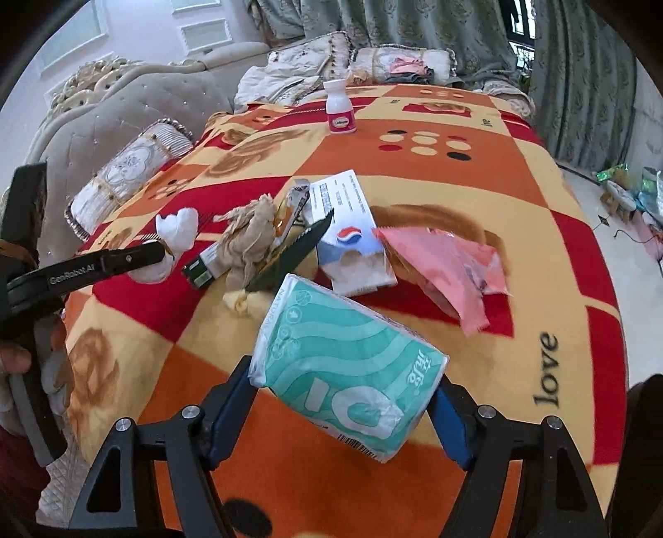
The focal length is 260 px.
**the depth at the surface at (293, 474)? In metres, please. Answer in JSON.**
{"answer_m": 0.127}

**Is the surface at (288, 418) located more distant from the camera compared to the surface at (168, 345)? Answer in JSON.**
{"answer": false}

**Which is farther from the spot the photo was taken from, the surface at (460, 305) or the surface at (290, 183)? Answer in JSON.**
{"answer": "surface at (290, 183)"}

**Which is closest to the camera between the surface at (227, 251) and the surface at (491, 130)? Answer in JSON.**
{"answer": "surface at (227, 251)"}

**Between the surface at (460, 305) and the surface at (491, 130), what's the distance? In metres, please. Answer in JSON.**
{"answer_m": 0.477}

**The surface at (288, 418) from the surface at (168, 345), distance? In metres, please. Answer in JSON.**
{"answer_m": 0.138}

